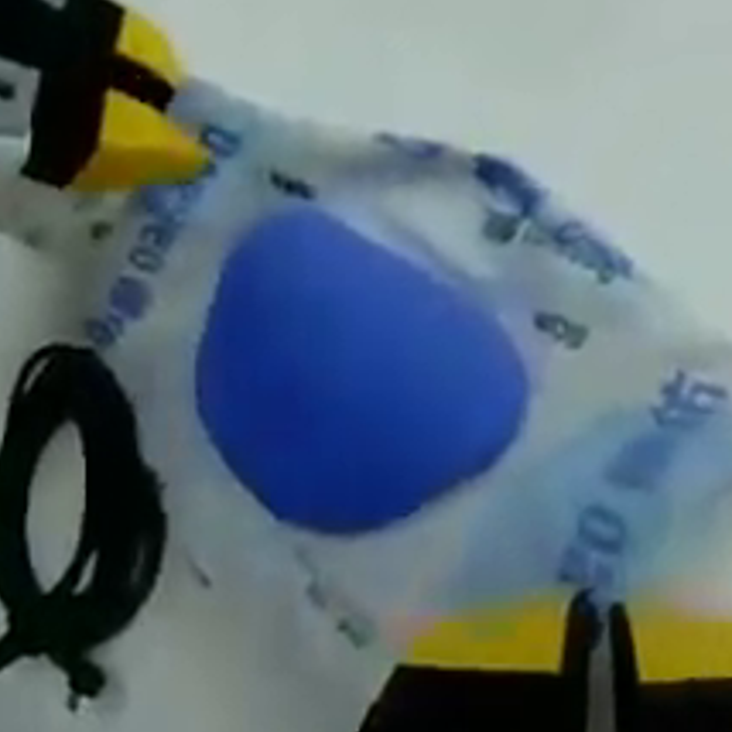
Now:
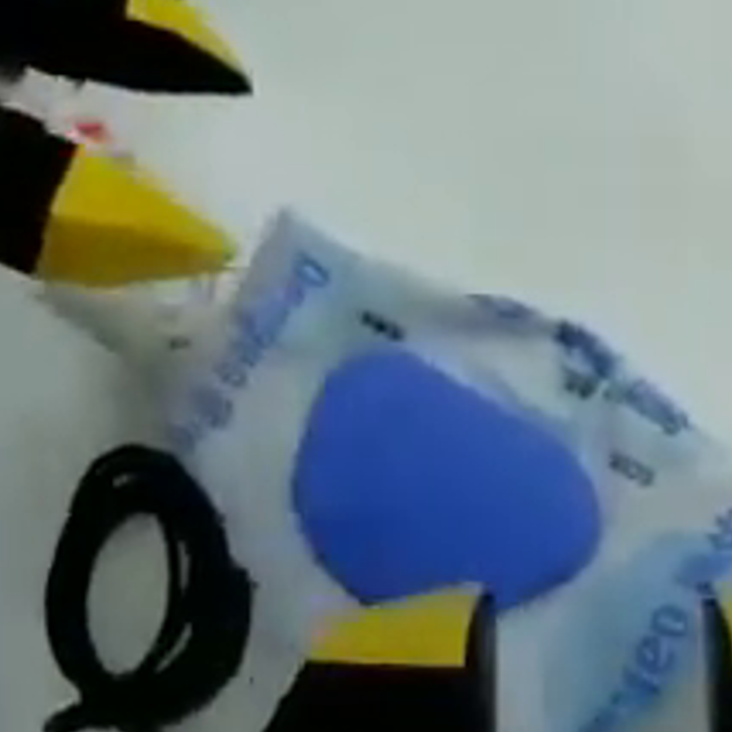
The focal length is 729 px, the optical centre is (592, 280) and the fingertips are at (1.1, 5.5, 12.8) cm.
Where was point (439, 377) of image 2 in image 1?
[350, 237]
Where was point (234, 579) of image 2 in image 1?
[146, 483]
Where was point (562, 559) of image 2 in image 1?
[481, 444]
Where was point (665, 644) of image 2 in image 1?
[592, 558]
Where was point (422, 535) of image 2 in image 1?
[332, 425]
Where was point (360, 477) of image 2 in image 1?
[268, 360]
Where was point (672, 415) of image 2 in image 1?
[609, 260]
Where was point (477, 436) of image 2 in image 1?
[390, 304]
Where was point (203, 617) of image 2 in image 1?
[115, 526]
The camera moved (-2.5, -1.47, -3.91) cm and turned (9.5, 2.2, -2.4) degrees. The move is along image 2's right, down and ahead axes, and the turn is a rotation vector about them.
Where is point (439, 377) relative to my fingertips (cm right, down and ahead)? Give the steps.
In image 1: (350, 237)
Lens distortion: small
With the camera's turn undone = (350, 237) rotated by (-9.5, -2.2, 2.4) degrees = (317, 348)
Parallax in x = 317 - 439 = -122 px
Pixels from centre = 317 - 592 = -275 px
Depth = (focal length * move right - pixels from centre * move ahead) / parallax = (729 * (-2.5) - (-275) * (-3.91)) / (-122) = (-1822.5 - 1075.25) / (-122) = -2897.75 / (-122) = 23.8 cm
Right of the camera: about -5.1 cm
Down from the camera: about 3.3 cm
From the fingertips = (right, down, depth) - fingertips = (-5.1, 3.3, 23.8) - (1.1, 5.5, 12.8) = (-6.2, -2.2, 11.0) cm
Is that point where the fingertips would close? no
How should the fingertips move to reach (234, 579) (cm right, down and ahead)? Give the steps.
In image 1: (146, 483)
Lens distortion: too large to triangulate
Depth: about 19.9 cm
Right of the camera: about -11.5 cm
Down from the camera: about 9.6 cm
From the fingertips = (right, down, depth) - fingertips = (-11.5, 9.6, 19.9) - (1.1, 5.5, 12.8) = (-12.6, 4.1, 7.1) cm
Is that point where the fingertips would close? no
